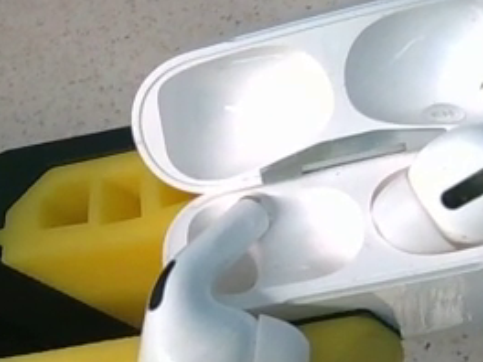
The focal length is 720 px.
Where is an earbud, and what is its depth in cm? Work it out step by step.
Location: (471, 183)
Edges: (441, 136), (468, 246)
Apparent span = √((468 − 441)² + (246 − 136)²) = 113 px
True span ≈ 1.6 cm
Distance from the camera = focal length × true span / apparent span = 720 × 1.6 / 113 = 10.2 cm
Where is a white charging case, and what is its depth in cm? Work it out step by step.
Location: (300, 114)
Edges: (335, 11), (399, 328)
Apparent span = √((399 − 335)² + (328 − 11)²) = 323 px
True span ≈ 4.9 cm
Distance from the camera = focal length × true span / apparent span = 720 × 4.9 / 323 = 10.9 cm
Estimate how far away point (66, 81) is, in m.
0.552
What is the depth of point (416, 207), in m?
0.102
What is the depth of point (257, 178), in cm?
11.3
